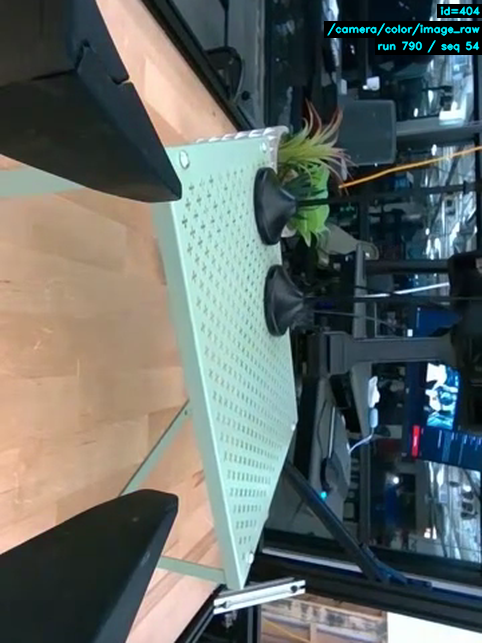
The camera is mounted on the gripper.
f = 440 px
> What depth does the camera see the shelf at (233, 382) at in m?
about 0.317 m
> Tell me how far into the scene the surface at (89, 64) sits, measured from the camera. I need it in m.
about 0.059 m
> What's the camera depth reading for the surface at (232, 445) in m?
about 0.316 m
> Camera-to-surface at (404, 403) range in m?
about 1.333 m
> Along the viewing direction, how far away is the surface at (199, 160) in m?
about 0.255 m
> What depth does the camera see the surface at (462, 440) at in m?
about 1.313 m
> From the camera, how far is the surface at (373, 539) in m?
about 3.489 m
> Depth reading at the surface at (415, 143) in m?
about 3.411 m
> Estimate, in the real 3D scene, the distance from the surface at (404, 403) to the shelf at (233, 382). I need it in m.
about 1.151 m
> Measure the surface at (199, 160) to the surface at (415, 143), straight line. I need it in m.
about 3.711 m
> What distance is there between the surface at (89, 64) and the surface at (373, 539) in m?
about 3.999 m
